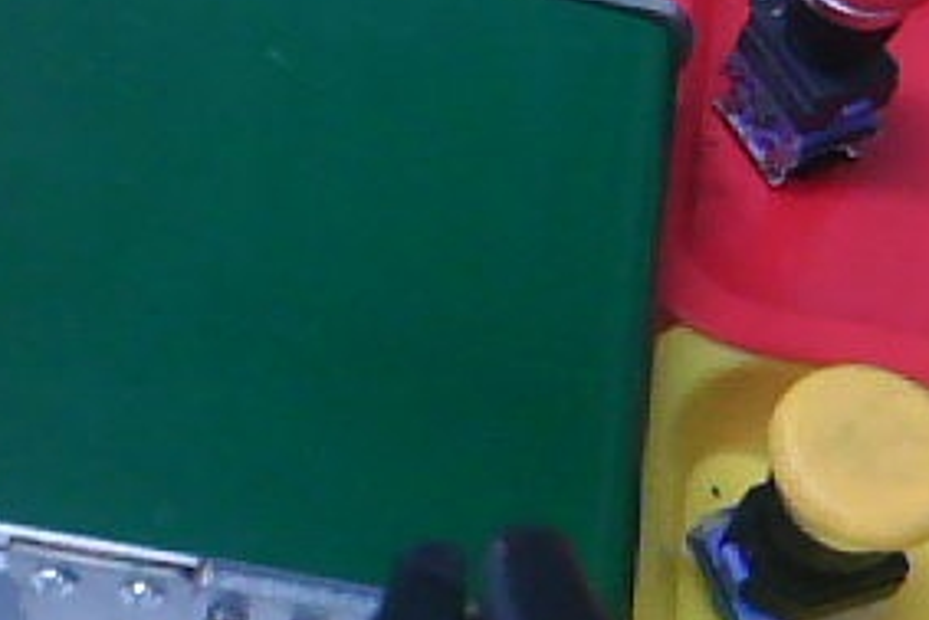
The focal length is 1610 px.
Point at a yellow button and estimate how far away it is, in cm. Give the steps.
Pixel: (864, 451)
Edges: (866, 369), (866, 549)
Span in pixels = 549 - 369 = 180 px
Physical span ≈ 3.5 cm
Distance from the camera = focal length × physical span / span in pixels = 1610 × 3.5 / 180 = 31.3 cm
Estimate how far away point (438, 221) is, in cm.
32.9
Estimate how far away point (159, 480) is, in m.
0.290
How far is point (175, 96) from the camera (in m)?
0.337
